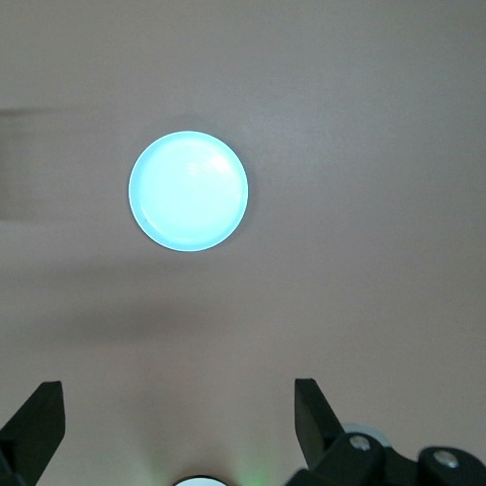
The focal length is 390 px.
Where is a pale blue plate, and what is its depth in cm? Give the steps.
Position in the image: (187, 184)
Endpoints: (129, 191), (247, 191)
Size in the image = 247 - 129 = 118 px
Physical size ≈ 18.5 cm
Distance from the camera = focal length × physical size / size in the image = 390 × 18.5 / 118 = 61.1 cm
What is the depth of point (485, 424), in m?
0.672
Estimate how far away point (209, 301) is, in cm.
64.8
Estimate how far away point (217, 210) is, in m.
0.625
